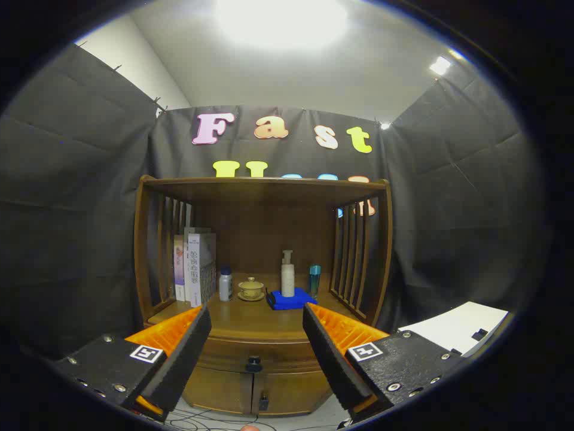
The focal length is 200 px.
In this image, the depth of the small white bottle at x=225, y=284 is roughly 52.1 centimetres.
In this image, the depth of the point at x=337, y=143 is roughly 140.0 centimetres.
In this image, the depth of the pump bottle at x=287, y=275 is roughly 58.9 centimetres.
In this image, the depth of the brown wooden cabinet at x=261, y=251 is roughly 68.1 centimetres.
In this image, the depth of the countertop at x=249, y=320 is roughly 37.3 centimetres.
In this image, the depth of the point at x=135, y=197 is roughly 82.7 centimetres.
